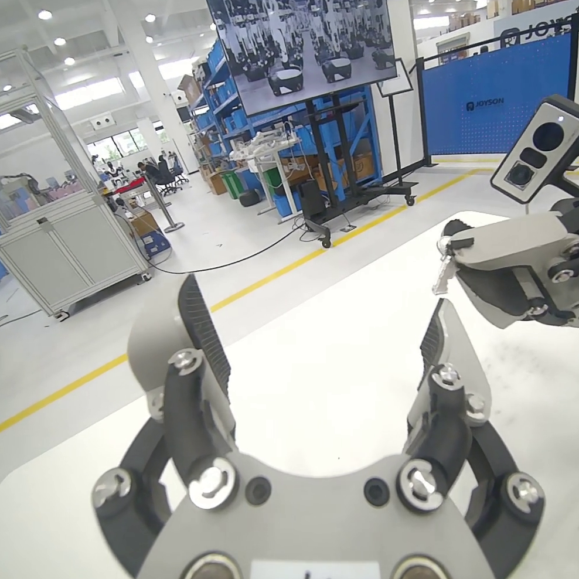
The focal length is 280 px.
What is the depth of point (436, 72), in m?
2.719
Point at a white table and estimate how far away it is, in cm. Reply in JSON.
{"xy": [338, 364], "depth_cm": 38.4}
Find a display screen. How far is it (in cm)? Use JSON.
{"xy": [303, 41], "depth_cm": 183.6}
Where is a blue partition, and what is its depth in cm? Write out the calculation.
Pixel: (496, 106)
Edges: (426, 119), (568, 86)
Size in the image = √((568 - 426)² + (119 - 86)²) = 146 px
True size ≈ 131.7 cm
Depth = focal length · true size / size in the image = 280 · 131.7 / 146 = 252.6 cm
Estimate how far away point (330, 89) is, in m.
2.051
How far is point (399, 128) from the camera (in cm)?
299.9
